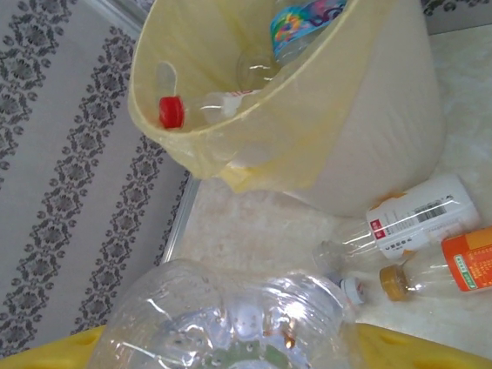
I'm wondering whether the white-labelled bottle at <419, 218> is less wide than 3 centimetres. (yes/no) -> No.
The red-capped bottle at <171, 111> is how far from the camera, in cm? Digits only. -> 31.6
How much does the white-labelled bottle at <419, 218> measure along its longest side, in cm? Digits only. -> 16.7
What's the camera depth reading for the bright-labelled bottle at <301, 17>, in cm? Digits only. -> 35.7
